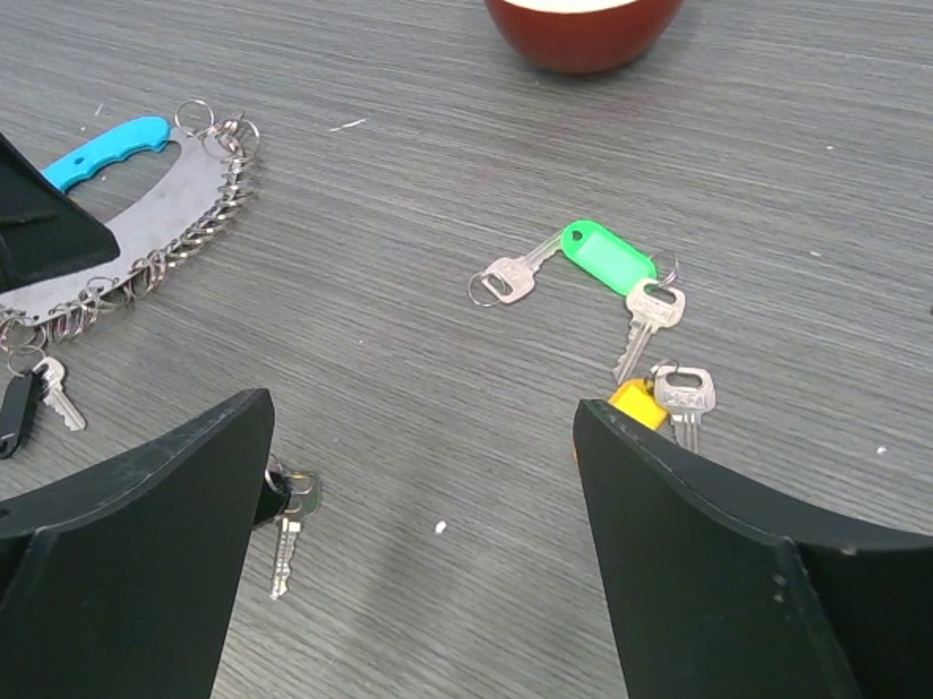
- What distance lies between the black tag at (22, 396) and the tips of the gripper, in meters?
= 0.262
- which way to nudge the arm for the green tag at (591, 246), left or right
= right
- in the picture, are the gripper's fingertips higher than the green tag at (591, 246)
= no
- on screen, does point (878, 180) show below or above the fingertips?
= above
